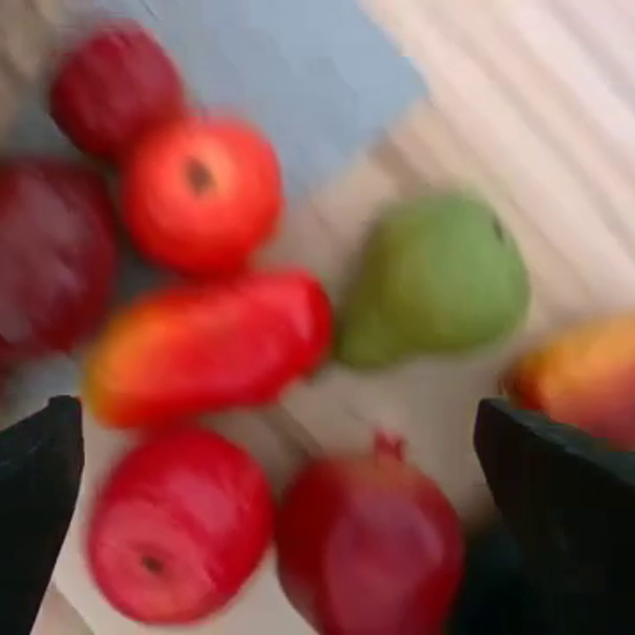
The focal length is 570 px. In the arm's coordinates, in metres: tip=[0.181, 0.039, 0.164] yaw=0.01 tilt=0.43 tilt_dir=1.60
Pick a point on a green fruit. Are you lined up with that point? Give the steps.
Green fruit: at (438, 300)
Where the gripper would land: (268, 388)
Gap right in the image ≈ 0.066 m
Gap up in the image ≈ 0.034 m
Image right, in the arm's axes = (cos(yaw), sin(yaw)) = (cos(0.01), sin(0.01)) = (1.000, 0.010)
Image up, in the arm's axes = (-sin(yaw), cos(yaw)) = (-0.010, 1.000)
Move = gap right × image right + gap up × image up = 0.066 × (1.000, 0.010) + 0.034 × (-0.010, 1.000) = (0.066, 0.035) m
Goal = tip + move = (0.181, 0.039) + (0.066, 0.035) = (0.247, 0.074) m
Distance to move = √(0.066² + 0.035²) = 0.075 m
Lined up (within 0.02 m)? 0.075 ≥ 0.02, so no
